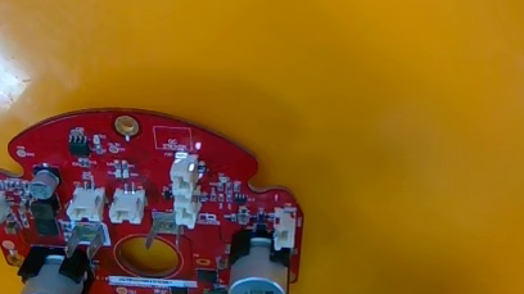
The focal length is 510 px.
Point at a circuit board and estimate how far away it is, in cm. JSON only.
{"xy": [105, 182], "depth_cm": 13.5}
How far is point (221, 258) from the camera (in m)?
0.15
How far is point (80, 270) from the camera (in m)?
0.15
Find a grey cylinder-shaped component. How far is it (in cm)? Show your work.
Location: (256, 280)
Edge pixels: (231, 272), (286, 278)
Apparent span = sqrt((286 - 231)^2 + (278 - 272)^2) = 55 px
Actual span: about 1.5 cm
Depth = focal length * actual span / apparent span = 510 * 1.5 / 55 = 13.9 cm
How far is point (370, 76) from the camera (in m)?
0.13
